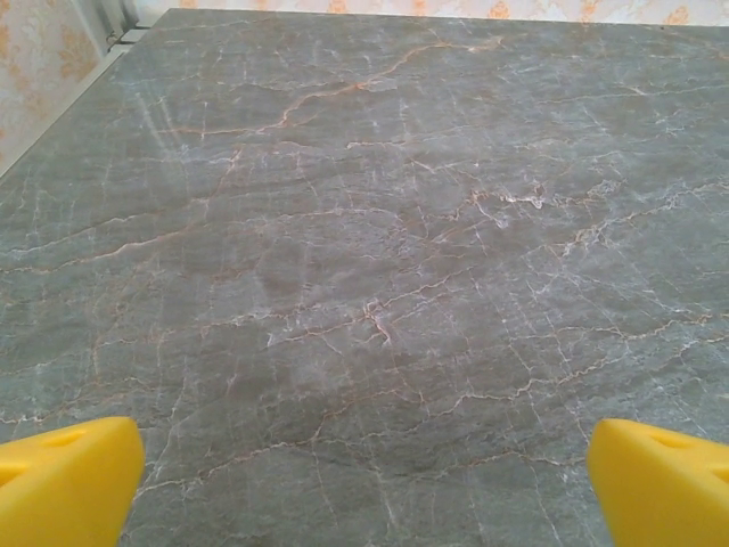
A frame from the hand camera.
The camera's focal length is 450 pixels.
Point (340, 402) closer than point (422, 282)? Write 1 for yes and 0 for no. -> 1
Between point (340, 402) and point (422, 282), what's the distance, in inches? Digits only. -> 2.6
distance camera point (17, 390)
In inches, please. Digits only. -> 7.0
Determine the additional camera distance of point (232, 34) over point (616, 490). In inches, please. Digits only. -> 11.2
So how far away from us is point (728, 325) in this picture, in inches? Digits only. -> 7.2
